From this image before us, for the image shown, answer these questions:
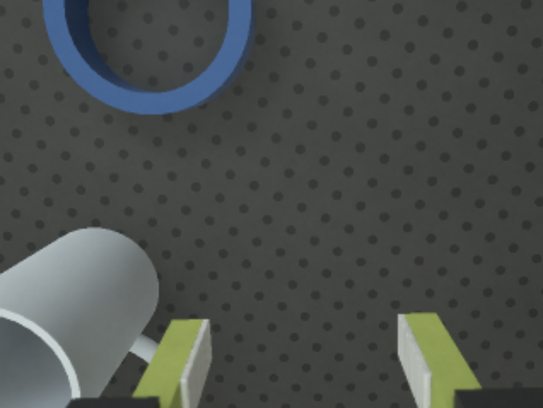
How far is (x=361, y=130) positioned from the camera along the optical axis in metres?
0.24

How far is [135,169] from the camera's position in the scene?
0.821ft

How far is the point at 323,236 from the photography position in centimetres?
25.2

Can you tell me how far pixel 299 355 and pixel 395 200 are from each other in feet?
0.34

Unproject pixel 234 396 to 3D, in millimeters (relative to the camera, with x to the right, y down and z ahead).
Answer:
(-21, 112, 279)

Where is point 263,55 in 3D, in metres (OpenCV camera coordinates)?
(-0.003, -0.076, 0.231)

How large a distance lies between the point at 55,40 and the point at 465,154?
0.21m

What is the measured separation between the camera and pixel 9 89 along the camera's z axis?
0.24m

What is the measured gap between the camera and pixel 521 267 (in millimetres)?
249

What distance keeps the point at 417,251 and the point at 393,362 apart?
2.63 inches

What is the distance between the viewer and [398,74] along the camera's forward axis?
0.750 ft

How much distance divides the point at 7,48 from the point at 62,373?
16.8 centimetres

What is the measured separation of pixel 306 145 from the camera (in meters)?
0.24

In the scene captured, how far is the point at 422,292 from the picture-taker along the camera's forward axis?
0.26 meters
